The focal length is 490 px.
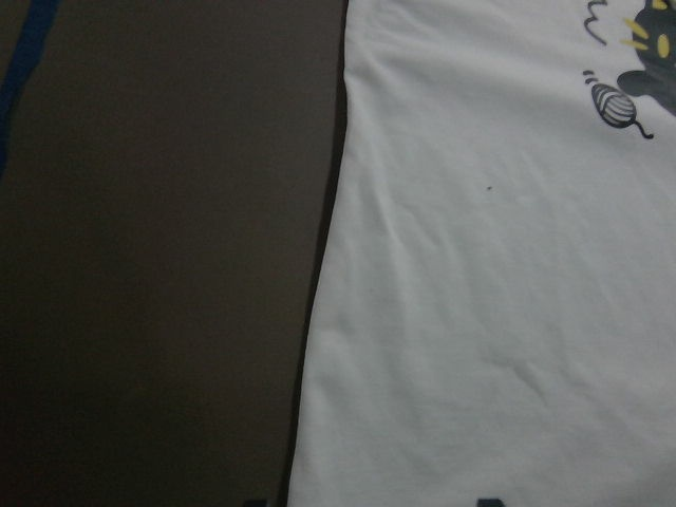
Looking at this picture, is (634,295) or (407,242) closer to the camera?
(407,242)

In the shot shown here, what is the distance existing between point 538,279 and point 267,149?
143 millimetres

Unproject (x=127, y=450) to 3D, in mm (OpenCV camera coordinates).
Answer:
(-74, 68, 171)

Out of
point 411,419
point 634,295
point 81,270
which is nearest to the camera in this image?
point 81,270

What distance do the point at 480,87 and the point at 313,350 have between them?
16.1 cm

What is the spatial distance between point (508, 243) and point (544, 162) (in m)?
0.05

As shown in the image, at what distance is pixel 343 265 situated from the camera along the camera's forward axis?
21.0 cm

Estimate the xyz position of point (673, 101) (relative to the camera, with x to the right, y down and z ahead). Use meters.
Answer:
(0.205, -0.095, 0.299)

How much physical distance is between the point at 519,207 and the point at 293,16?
0.14m

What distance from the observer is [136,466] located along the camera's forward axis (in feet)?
0.56

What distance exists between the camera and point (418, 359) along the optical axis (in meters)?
0.21

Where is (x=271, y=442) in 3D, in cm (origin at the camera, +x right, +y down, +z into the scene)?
(-2.5, 7.0, 18.6)

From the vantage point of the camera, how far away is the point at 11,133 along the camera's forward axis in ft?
0.60

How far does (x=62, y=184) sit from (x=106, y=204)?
0.056 feet

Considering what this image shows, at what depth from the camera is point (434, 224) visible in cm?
22.9

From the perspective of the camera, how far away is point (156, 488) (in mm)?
171

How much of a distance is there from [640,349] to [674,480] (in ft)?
0.20

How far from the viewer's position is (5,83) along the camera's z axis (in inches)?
7.39

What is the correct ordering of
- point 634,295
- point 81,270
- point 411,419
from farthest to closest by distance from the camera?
1. point 634,295
2. point 411,419
3. point 81,270

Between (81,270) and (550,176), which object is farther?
(550,176)

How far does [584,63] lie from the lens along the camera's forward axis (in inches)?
11.14

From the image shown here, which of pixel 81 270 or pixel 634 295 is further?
pixel 634 295

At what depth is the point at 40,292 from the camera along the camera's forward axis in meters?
0.17
